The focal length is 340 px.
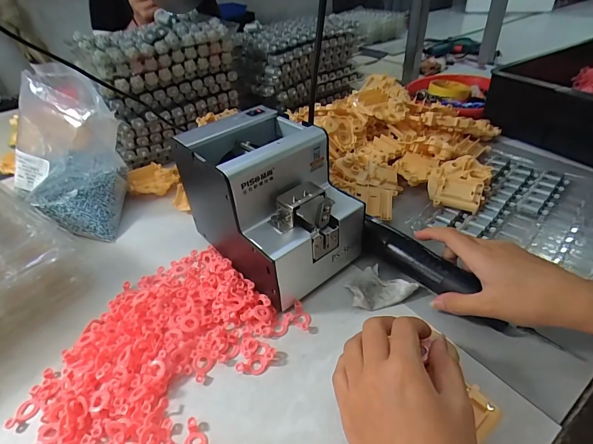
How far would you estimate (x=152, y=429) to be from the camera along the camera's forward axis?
0.883ft

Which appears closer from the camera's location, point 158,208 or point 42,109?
point 42,109

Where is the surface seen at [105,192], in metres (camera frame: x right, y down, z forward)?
(-0.268, -0.041, 0.482)

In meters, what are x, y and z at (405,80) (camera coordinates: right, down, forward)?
(0.285, -0.373, 0.903)

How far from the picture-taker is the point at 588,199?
1.536 ft

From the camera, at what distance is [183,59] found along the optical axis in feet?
1.87

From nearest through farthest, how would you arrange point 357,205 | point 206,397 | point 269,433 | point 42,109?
1. point 269,433
2. point 206,397
3. point 357,205
4. point 42,109

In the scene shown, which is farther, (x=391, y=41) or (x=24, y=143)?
(x=391, y=41)

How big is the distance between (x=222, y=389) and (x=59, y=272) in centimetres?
24.4

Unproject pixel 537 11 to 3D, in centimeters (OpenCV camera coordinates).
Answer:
(110.4, -96.7, 157.8)

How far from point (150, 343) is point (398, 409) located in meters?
0.23

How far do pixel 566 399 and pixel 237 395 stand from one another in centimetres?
26.7

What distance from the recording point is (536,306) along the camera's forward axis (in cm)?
27.3

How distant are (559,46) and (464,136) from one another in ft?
6.01

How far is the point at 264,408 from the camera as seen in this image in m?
0.28

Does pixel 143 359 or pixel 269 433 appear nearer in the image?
pixel 269 433

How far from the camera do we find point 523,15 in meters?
1.54

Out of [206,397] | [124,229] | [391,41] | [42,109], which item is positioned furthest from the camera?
[391,41]

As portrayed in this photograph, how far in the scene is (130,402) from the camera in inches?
11.26

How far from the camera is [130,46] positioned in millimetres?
532

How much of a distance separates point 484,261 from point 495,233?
0.499 feet

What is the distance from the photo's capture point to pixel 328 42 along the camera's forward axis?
68.7 centimetres

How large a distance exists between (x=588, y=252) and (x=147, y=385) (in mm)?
480
